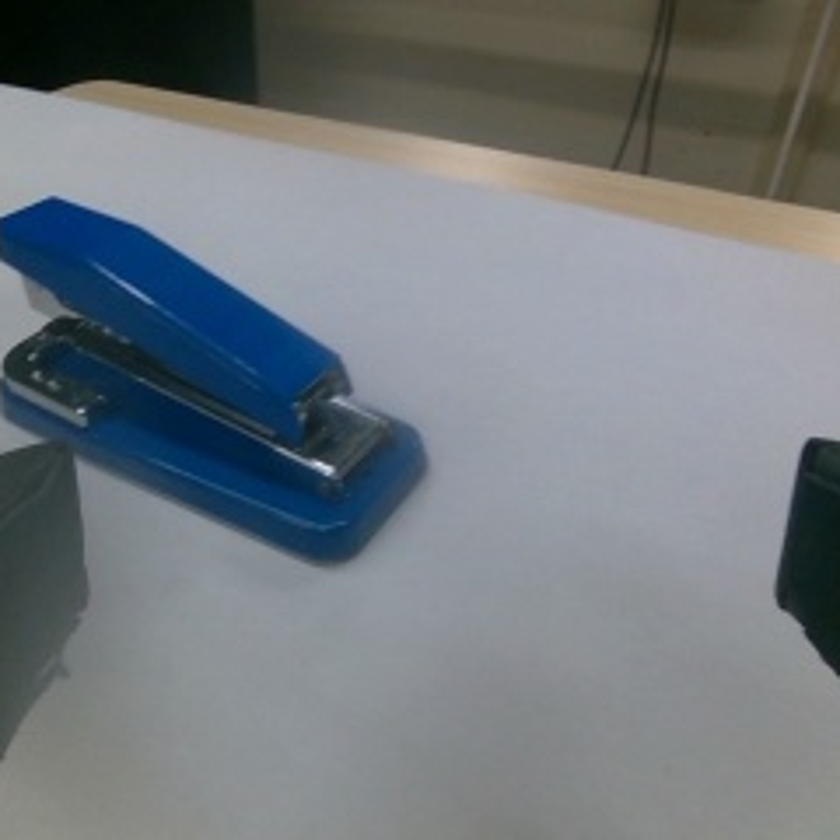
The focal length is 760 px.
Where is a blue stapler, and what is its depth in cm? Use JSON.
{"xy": [190, 393], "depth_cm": 20.6}
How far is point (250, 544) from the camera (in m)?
0.19
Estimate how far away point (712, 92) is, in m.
1.25
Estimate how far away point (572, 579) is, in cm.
18.2
